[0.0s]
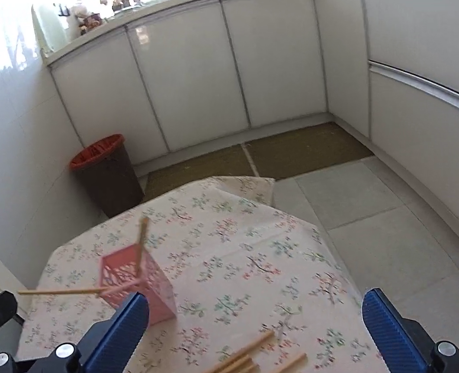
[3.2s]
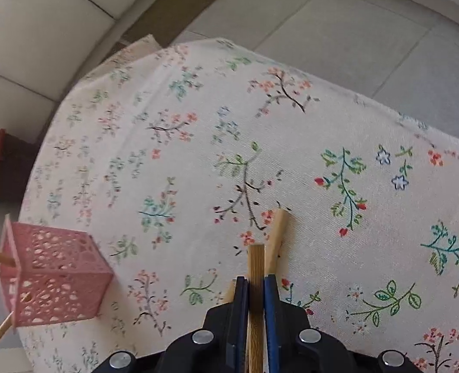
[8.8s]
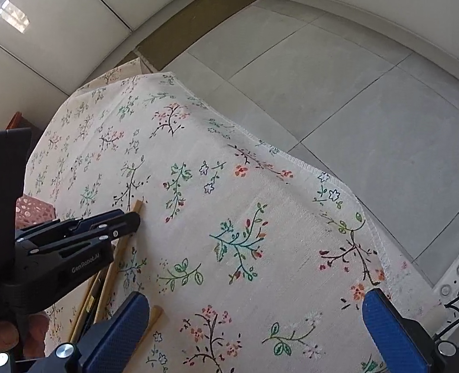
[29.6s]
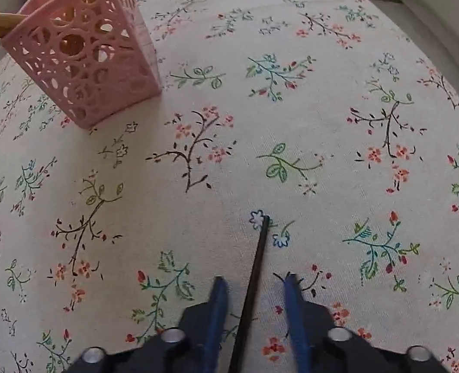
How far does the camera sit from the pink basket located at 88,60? approx. 0.128 meters
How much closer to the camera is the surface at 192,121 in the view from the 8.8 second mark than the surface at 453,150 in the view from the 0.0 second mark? 0.233 meters
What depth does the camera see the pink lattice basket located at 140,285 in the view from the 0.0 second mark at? approx. 0.296 meters
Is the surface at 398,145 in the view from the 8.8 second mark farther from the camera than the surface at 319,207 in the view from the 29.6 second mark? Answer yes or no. yes
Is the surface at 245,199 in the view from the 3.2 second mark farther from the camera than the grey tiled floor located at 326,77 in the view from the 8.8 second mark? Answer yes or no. no
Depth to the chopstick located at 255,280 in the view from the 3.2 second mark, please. approx. 0.117 meters
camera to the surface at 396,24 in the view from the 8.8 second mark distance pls approx. 0.409 meters
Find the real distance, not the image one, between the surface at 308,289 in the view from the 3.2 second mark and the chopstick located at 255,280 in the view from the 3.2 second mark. approx. 0.049 meters
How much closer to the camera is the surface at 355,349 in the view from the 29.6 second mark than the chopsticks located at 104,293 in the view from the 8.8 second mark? 0.163 meters
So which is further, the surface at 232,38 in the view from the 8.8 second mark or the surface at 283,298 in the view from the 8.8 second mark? the surface at 232,38 in the view from the 8.8 second mark
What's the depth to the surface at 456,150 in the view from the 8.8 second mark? approx. 0.348 meters
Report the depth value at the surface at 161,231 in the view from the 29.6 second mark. approx. 0.137 meters
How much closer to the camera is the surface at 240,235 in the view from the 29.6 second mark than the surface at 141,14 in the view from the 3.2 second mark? 0.797 meters
